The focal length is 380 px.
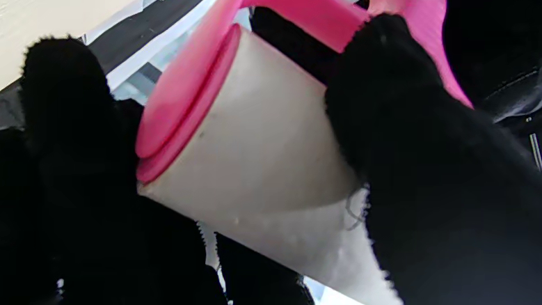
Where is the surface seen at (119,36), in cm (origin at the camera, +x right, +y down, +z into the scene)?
(-27.9, -21.3, 67.0)

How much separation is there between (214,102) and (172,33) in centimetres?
74.1

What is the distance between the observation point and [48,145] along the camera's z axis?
7.6 centimetres

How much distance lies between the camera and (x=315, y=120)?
90 mm

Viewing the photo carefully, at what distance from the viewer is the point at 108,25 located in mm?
667

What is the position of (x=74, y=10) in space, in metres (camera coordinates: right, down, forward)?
(-0.228, -0.165, 0.419)

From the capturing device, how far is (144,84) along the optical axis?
0.652 meters

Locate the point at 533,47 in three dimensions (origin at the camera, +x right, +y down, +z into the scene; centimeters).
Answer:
(8.2, -3.3, 13.0)

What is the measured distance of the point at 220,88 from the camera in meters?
0.082

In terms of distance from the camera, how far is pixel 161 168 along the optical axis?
83 millimetres

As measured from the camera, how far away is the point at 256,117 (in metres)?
0.085

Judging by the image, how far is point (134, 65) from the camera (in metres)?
0.658

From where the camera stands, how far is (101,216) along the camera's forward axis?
0.081m

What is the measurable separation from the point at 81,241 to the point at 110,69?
61.2 cm
